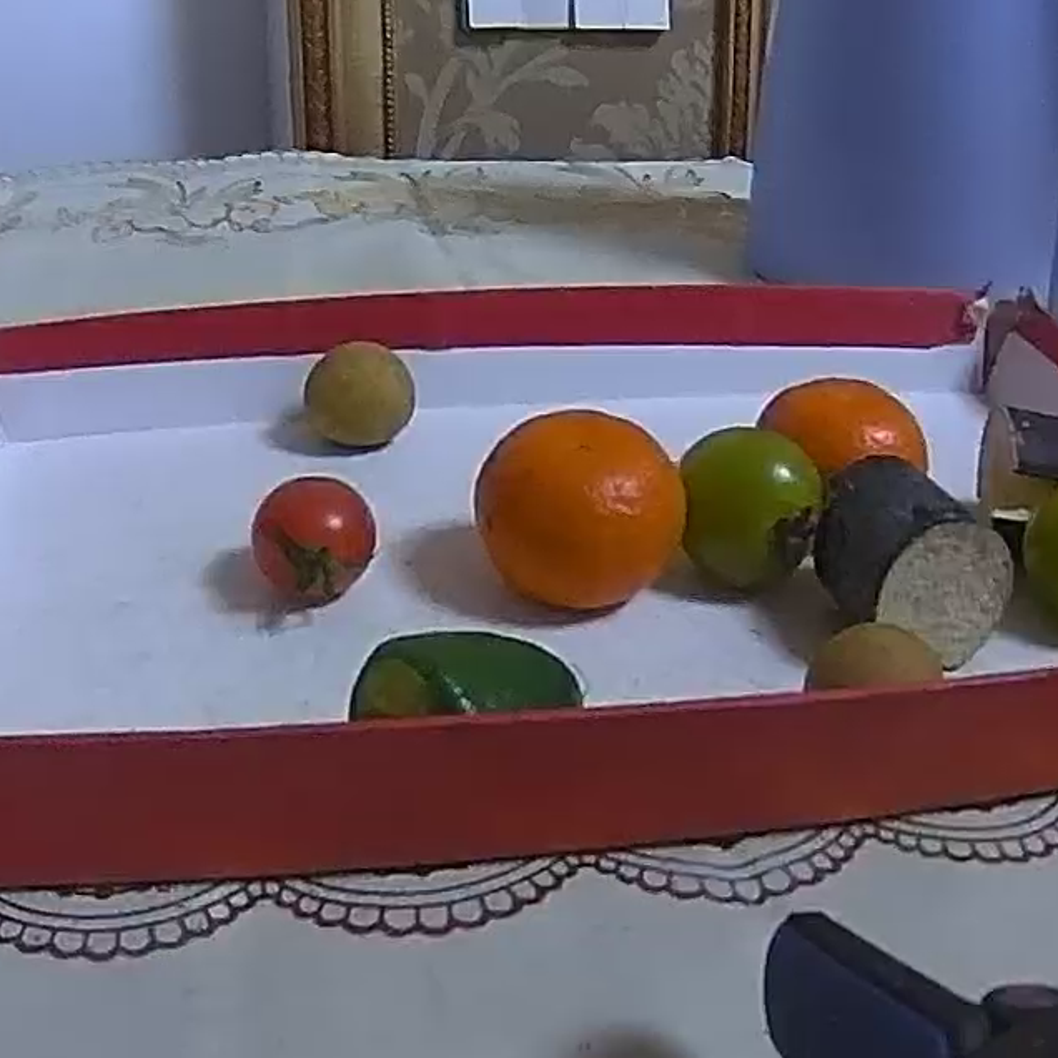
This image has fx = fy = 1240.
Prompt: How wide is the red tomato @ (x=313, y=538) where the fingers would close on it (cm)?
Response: Best guess: 2.7 centimeters.

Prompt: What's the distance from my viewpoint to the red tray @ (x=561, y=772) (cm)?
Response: I'd say 19.1 centimeters.

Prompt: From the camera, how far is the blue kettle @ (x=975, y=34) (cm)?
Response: It's 37.1 centimeters away.

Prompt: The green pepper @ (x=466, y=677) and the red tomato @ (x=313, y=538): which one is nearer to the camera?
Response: The green pepper is in front.

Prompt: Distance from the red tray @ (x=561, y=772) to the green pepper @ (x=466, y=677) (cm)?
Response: Close to 2.1 centimeters.

